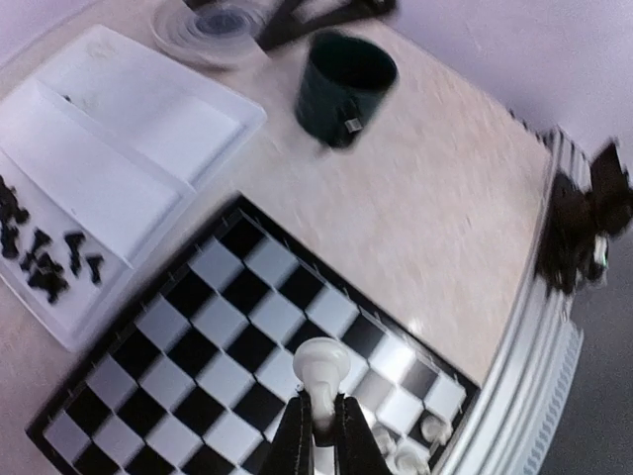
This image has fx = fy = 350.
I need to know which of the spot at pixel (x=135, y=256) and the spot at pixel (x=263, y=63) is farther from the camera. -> The spot at pixel (x=263, y=63)
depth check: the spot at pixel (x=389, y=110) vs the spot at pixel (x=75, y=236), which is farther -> The spot at pixel (x=389, y=110)
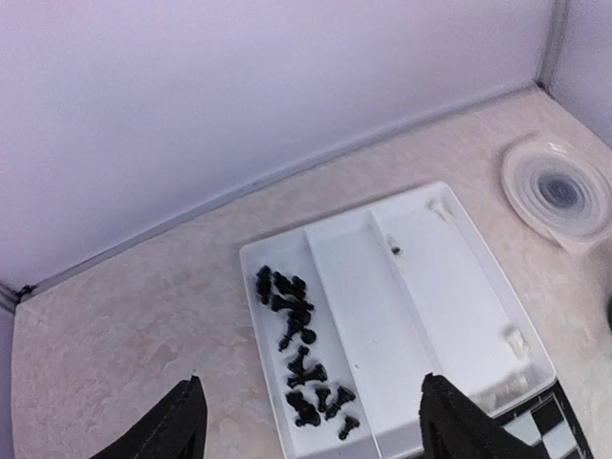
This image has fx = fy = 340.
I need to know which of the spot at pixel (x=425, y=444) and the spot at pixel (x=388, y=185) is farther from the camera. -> The spot at pixel (x=388, y=185)
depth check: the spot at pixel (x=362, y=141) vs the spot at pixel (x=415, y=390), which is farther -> The spot at pixel (x=362, y=141)
